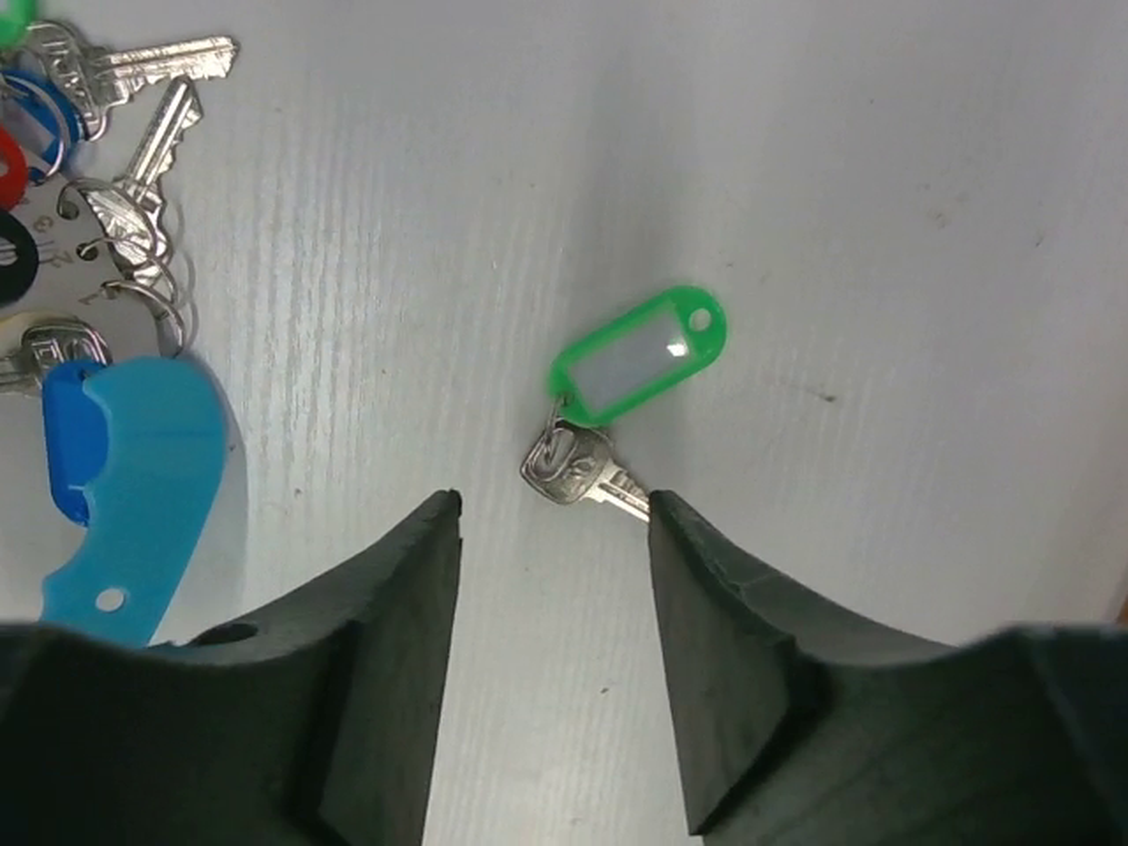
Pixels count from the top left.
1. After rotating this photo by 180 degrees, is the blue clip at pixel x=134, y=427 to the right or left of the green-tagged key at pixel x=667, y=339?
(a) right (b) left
a
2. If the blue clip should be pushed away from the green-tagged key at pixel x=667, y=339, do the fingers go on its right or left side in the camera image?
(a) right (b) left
a
